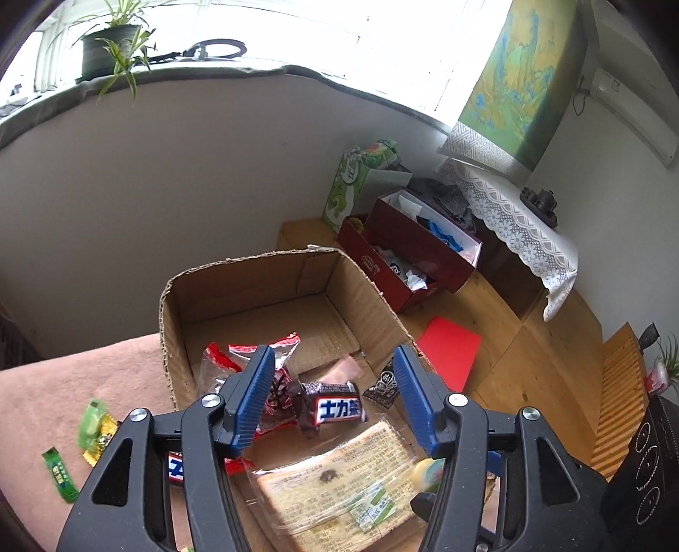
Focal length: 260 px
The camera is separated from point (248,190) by 0.62 m.
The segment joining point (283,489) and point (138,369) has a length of 0.15 m.
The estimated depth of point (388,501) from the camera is 0.13 m.
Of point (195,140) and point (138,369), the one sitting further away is point (195,140).
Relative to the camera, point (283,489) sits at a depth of 0.12 m.
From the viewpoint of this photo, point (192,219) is 0.57 m away.
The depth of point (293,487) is 0.12 m.
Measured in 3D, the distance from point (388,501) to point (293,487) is 0.07 m.
